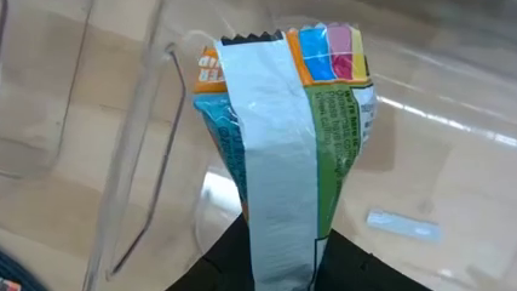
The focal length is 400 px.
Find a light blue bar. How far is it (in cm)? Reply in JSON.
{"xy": [383, 221], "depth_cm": 20.8}
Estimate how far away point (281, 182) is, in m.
0.068
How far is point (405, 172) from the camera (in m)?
0.203
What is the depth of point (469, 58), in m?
0.188
